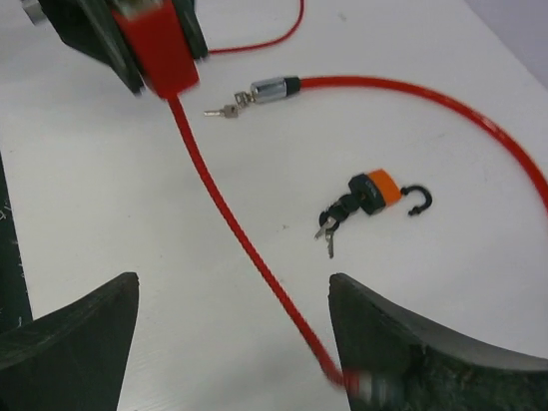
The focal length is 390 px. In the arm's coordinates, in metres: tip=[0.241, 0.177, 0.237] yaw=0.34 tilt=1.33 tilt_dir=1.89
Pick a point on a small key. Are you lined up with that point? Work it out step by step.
Small key: pixel (230, 111)
Where the gripper would land if it went straight down: (223, 366)
Offset right in the picture ~ 0.004 m
Offset up in the picture ~ 0.296 m
Picture right, in the arm's axes = (cos(yaw), sin(yaw)) = (cos(0.34), sin(0.34)) = (0.943, 0.333)
Picture up, in the arm's axes = (-sin(yaw), cos(yaw)) = (-0.333, 0.943)
Move = offset right * picture right + offset up * picture up = 0.004 * (0.943, 0.333) + 0.296 * (-0.333, 0.943) = (-0.095, 0.280) m
Goal = tip + move = (0.241, 0.177) + (-0.095, 0.280) = (0.146, 0.457) m
Length of the move = sqrt((-0.095)**2 + 0.280**2) = 0.296 m
Lined up (within 0.02 m)? 0.296 >= 0.02, so no
